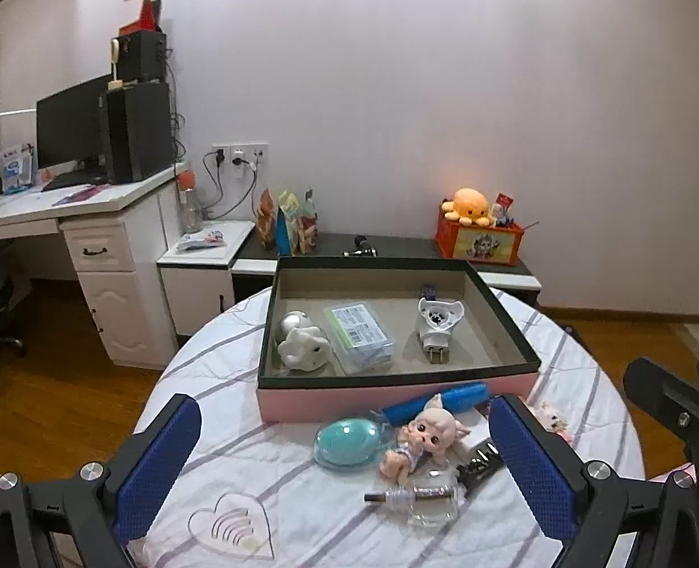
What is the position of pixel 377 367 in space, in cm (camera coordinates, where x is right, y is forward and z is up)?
(3.1, 37.5, -9.1)

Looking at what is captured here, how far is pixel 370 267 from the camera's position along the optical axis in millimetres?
496

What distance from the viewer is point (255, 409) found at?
317 mm

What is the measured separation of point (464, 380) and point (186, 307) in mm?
1215

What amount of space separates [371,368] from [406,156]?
1.172 m

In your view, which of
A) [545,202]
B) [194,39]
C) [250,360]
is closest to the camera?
[250,360]

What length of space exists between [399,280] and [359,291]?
0.061 metres

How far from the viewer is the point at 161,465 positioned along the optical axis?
0.248 ft

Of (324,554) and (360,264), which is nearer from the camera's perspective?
(324,554)

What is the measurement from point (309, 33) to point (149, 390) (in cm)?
152.5

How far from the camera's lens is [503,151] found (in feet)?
4.313

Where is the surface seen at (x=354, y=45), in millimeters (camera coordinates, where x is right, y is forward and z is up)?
(26, 1122, 923)

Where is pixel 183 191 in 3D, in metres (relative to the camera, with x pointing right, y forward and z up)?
(-0.673, 1.273, 0.382)

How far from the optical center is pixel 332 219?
148.4 cm

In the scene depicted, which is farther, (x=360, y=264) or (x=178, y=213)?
(x=178, y=213)

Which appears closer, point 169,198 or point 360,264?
point 360,264

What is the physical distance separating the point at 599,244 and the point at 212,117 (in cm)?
196.5

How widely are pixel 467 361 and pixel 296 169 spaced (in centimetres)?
119.3

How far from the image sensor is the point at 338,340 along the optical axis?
1.207 ft

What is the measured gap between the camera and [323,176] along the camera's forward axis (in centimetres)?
139.2

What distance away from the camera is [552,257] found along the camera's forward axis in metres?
1.549

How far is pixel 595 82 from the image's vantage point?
109.8 cm

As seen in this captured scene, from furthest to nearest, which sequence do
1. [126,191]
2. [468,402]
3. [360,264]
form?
[126,191] > [360,264] > [468,402]
